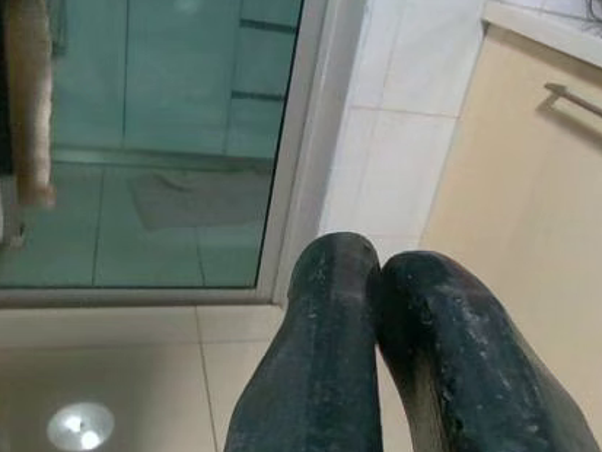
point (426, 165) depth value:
44.8 inches
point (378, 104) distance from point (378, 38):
4.6 inches
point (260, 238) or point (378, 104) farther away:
Point (260, 238)
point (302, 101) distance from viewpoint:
43.5 inches
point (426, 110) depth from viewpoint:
42.3 inches
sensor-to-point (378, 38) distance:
39.0 inches
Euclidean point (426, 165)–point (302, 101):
10.6 inches
